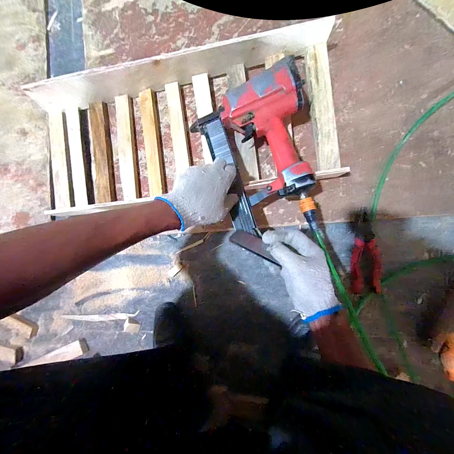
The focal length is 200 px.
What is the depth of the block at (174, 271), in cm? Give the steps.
Opposite edges: (168, 277), (181, 265)
Physical span ≈ 4.7 cm
Span in the image = √((181 - 168)² + (277 - 265)²) = 18 px
Depth = focal length · physical span / span in the image = 200 · 4.7 / 18 = 52.2 cm
